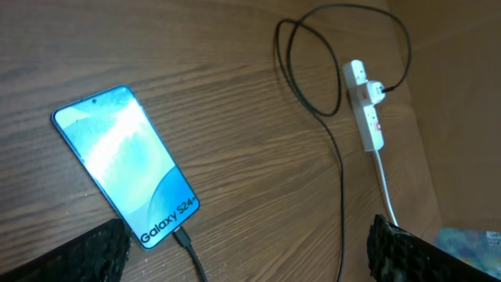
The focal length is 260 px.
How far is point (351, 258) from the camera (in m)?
0.482
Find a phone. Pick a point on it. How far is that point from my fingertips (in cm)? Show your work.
Where the fingertips would meet: pixel (248, 231), depth ≈ 9.5 cm
Phone: pixel (103, 124), depth ≈ 24.5 cm
Forward = object depth - fingertip depth = 24.5 - 9.5 = 15.0 cm
Right of the fingertips ≈ -14.2 cm
Down from the fingertips ≈ -5.0 cm
Straight-line distance = √(forward² + right² + down²) = √(15.0² + (-14.2)² + (-5.0)²) = 21.3 cm
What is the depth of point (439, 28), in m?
0.767
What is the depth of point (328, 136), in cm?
49.8
